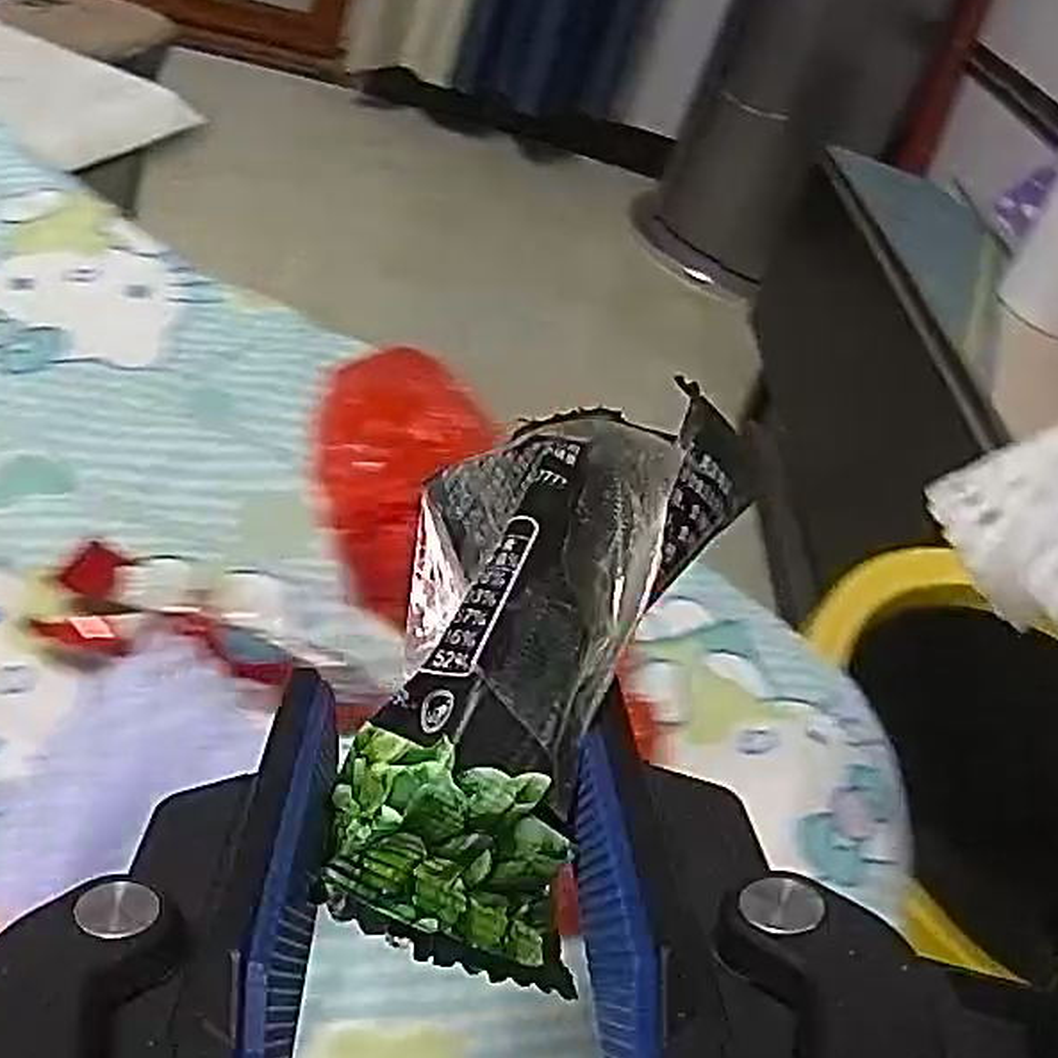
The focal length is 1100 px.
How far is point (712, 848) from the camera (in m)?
0.084
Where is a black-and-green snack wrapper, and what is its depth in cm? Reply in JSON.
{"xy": [548, 543], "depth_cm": 11.5}
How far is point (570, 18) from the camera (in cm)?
198.6
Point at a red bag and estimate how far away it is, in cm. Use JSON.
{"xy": [391, 414], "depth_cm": 27.3}
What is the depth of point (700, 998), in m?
0.068
